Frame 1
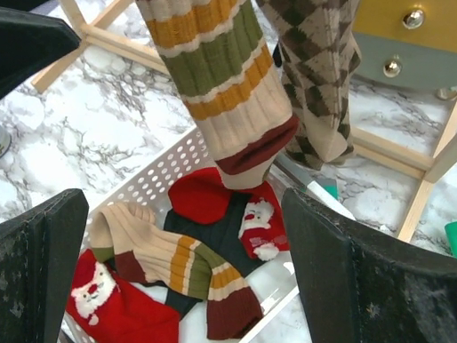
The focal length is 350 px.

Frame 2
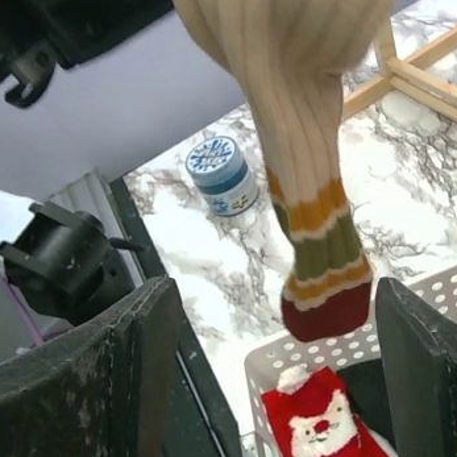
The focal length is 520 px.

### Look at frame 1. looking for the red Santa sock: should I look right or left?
Left

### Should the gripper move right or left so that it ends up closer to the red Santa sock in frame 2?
Right

